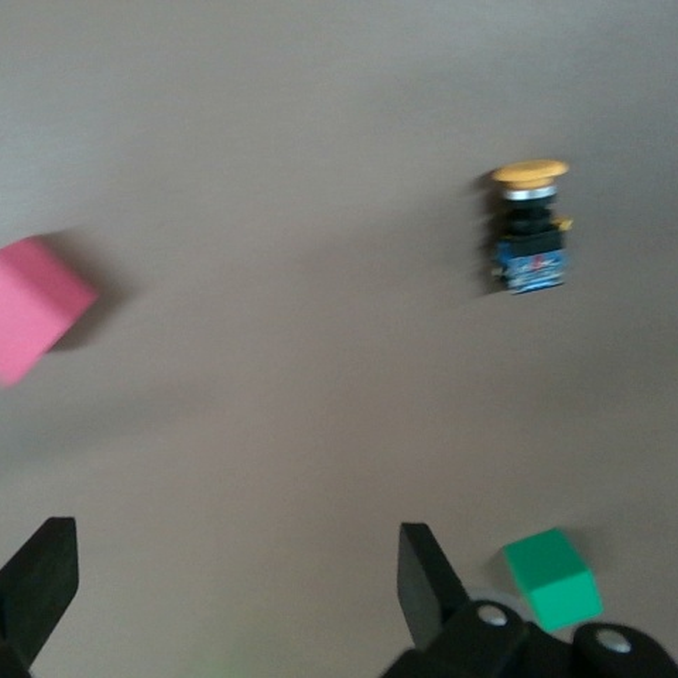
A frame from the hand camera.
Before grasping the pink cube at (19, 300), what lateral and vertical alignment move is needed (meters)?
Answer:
Left 0.137m; up 0.075m.
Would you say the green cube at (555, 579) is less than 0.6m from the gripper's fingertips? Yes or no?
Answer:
Yes.
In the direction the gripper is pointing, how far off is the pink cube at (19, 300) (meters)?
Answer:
0.160m.
